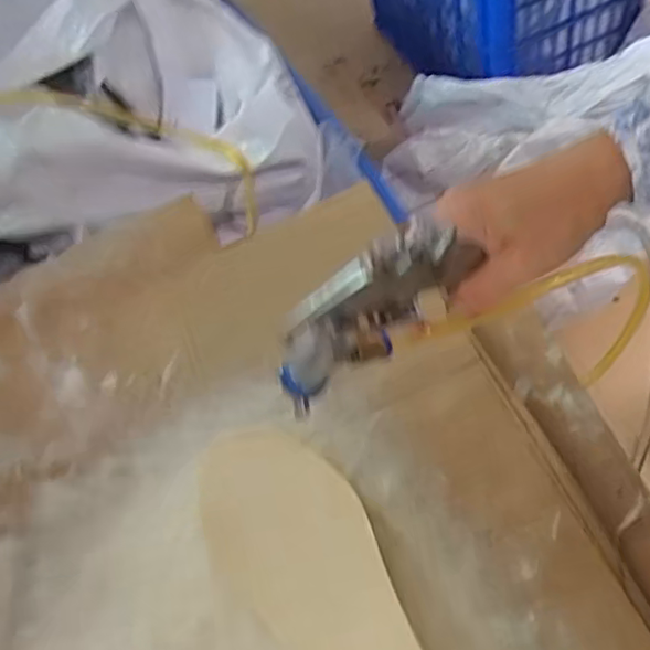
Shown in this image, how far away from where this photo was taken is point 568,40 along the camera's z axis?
4.405 ft

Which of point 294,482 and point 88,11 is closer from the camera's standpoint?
point 294,482

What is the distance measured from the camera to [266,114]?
750 millimetres

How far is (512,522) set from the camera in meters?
0.417

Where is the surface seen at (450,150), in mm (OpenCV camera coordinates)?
(244, -333, 1301)

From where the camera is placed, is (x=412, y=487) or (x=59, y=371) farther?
(x=59, y=371)

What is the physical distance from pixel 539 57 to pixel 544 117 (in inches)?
7.83

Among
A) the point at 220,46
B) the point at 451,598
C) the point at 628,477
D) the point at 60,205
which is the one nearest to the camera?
the point at 451,598

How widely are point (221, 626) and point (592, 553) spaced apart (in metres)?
0.236

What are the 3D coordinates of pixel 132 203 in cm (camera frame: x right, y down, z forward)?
(-20.2, -12.8, 74.4)

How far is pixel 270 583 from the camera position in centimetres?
43.1

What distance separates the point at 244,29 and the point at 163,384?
49.9 cm

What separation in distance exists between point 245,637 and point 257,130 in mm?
520

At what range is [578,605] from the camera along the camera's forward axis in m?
0.389

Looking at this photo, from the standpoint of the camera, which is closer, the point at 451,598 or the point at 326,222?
the point at 451,598

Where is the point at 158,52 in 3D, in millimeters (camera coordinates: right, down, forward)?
(-187, -310, 805)

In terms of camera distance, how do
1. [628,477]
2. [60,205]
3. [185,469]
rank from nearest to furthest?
[628,477] < [185,469] < [60,205]

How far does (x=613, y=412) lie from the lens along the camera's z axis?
109.8cm

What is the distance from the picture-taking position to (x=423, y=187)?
1.307 m

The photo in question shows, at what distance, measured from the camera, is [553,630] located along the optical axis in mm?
383

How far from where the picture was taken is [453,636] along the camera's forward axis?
0.385 m

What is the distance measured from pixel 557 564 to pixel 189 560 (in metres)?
0.240

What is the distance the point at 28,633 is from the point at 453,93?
3.643 feet
